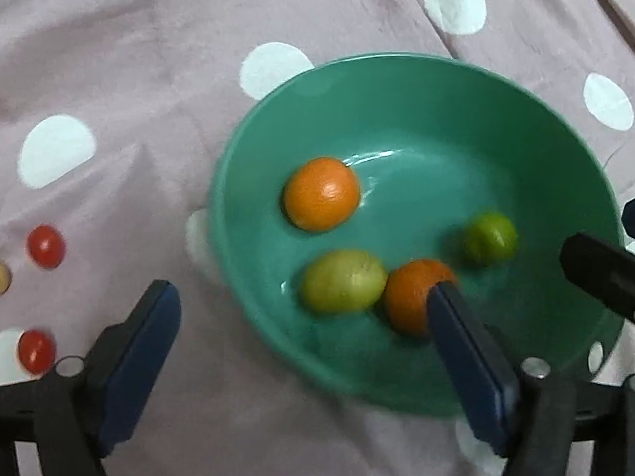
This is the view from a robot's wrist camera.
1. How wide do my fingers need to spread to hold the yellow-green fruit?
That'd be about 0.045 meters.
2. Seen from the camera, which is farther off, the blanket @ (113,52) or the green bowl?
The blanket is further away.
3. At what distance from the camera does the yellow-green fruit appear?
Its depth is about 0.192 meters.
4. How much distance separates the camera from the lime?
Roughly 0.205 meters.
